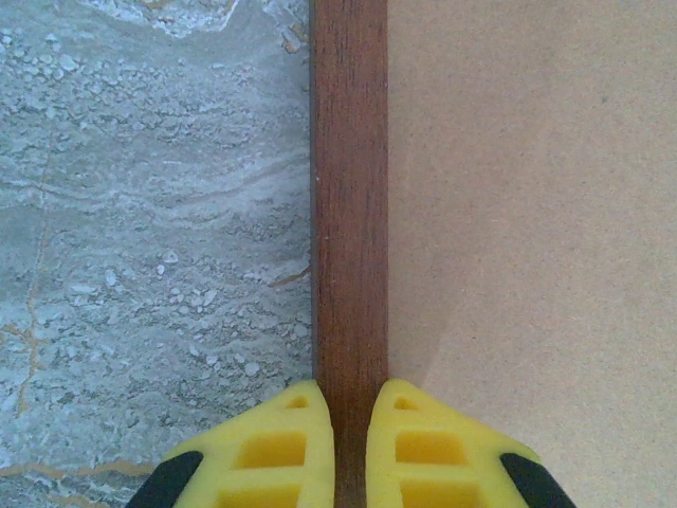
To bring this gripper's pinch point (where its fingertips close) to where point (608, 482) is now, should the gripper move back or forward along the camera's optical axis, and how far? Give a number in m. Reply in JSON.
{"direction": "forward", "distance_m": 0.021}

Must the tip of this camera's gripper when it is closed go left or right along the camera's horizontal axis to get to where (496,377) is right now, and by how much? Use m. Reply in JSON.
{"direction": "right", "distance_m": 0.038}

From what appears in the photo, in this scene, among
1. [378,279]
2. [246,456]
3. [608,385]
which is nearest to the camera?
[246,456]

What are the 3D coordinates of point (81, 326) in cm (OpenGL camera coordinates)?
(-5.9, -1.6, -9.2)

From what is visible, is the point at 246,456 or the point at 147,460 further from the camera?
the point at 147,460

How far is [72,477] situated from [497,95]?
135mm

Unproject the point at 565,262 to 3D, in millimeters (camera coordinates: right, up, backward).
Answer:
(58, -2, -108)

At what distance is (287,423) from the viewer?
2.84 inches

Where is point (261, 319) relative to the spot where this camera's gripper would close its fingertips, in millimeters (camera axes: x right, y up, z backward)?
(-21, 20, -5)

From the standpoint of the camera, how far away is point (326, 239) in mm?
87

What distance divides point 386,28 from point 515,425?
0.102 meters

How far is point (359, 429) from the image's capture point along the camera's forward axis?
0.300 feet

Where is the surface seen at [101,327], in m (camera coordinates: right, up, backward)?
(-0.055, -0.016, -0.093)

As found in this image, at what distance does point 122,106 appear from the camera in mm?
91

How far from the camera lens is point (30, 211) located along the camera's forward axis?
0.089 metres

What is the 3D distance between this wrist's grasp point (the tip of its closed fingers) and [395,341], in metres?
0.020

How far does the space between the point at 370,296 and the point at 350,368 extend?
16 millimetres

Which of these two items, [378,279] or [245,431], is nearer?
[245,431]

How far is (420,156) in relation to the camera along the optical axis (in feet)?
0.331

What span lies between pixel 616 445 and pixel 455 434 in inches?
3.02

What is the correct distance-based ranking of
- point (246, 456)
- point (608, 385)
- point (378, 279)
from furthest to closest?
point (608, 385)
point (378, 279)
point (246, 456)

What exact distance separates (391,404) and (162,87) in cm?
8.4

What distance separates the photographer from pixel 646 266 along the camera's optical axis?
0.112 metres

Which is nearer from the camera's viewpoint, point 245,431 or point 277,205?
point 245,431

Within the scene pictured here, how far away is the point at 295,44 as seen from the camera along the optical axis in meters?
0.095

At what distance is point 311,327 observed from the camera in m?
0.093

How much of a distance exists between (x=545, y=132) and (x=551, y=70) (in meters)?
0.016
